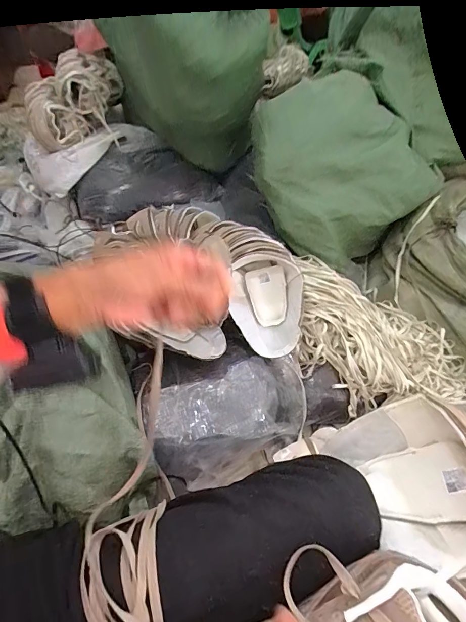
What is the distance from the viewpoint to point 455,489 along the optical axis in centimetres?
37.8

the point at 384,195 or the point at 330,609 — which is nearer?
the point at 330,609

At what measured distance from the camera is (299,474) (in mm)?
341

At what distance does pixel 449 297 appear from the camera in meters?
0.844

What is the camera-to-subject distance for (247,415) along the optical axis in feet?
2.252

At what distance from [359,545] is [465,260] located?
746mm

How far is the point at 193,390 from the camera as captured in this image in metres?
0.685

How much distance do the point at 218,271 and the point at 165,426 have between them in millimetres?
440

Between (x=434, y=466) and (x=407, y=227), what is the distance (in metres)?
0.758

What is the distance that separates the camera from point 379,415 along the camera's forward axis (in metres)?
0.434

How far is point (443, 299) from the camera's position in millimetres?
852

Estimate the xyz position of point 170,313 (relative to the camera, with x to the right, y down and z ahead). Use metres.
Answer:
(-0.055, 0.002, 0.309)

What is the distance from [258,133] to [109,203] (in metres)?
0.527

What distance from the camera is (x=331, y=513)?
12.07 inches

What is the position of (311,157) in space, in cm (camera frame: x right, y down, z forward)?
(20.1, -39.5, 90.8)

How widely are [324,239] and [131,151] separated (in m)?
0.756

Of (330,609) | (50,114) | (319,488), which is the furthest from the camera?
(50,114)

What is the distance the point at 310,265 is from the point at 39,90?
1163 millimetres

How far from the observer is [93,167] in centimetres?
120.2

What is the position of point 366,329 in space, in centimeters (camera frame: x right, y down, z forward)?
(30.2, 4.3, 80.0)

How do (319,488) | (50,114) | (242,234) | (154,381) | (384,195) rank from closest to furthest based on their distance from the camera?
1. (319,488)
2. (154,381)
3. (242,234)
4. (384,195)
5. (50,114)

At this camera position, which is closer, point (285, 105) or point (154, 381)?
point (154, 381)

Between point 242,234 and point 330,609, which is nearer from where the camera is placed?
point 330,609
